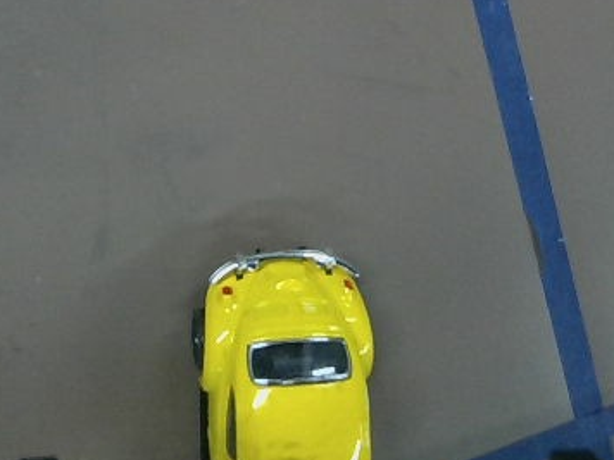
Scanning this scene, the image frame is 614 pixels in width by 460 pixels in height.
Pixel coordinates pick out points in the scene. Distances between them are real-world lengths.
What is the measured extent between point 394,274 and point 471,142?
0.147ft

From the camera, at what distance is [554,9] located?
23.1cm

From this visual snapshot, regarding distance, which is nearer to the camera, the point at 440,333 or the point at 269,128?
the point at 269,128

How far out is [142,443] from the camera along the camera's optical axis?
0.767ft

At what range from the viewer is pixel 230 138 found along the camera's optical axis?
22.0 cm

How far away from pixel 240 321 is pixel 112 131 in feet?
0.203

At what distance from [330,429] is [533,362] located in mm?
83

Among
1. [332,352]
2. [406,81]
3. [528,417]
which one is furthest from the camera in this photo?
[528,417]

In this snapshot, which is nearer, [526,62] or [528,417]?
[526,62]

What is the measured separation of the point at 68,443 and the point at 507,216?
144 mm

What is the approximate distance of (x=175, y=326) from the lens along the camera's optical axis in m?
0.228

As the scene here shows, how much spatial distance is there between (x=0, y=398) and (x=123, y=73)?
0.321 ft

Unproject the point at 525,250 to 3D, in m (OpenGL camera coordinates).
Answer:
(0.065, -0.006, -0.245)

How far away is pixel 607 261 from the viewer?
0.252m

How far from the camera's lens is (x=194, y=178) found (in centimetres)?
22.0

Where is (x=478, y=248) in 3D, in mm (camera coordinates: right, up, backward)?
(51, -5, -242)

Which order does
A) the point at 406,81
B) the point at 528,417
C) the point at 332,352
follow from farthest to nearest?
the point at 528,417, the point at 406,81, the point at 332,352

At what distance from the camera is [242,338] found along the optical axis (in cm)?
20.1

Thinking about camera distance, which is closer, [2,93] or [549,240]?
[2,93]

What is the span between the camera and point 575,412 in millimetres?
260

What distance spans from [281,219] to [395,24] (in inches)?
2.50

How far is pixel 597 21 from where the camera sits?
0.770ft

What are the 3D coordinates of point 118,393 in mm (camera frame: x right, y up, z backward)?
(-54, -47, -229)
